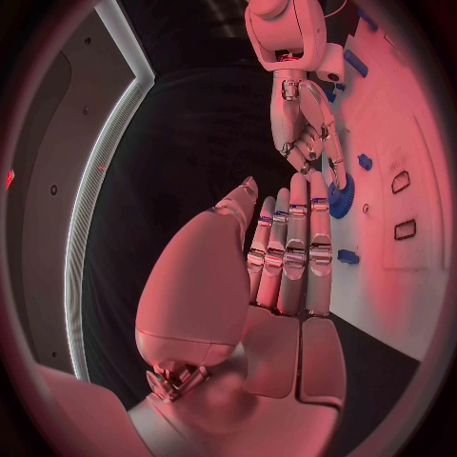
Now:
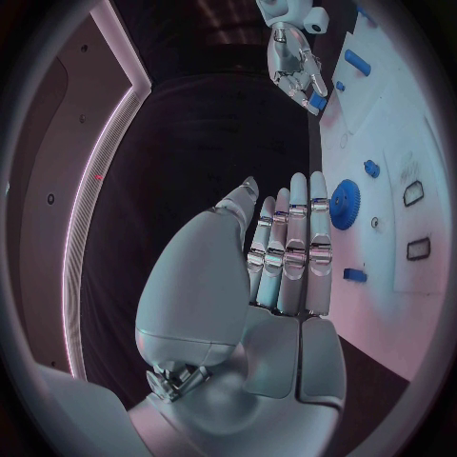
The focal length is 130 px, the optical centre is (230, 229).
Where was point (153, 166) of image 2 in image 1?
[157, 157]
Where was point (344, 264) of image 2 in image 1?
[338, 247]
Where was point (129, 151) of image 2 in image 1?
[133, 143]
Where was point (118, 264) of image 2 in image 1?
[121, 254]
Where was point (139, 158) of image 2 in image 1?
[142, 150]
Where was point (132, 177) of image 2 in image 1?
[136, 168]
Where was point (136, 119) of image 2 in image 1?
[139, 111]
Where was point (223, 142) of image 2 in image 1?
[226, 135]
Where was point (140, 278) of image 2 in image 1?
[143, 267]
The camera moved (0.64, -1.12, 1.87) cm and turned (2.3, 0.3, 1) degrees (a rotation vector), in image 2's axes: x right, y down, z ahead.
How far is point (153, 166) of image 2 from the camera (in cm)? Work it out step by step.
In image 1: (157, 157)
Lens distortion: too large to triangulate
Depth by eye ≈ 69.8 cm
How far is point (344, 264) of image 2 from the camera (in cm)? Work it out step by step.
In image 1: (338, 247)
Lens distortion: too large to triangulate
Depth by eye ≈ 14.0 cm
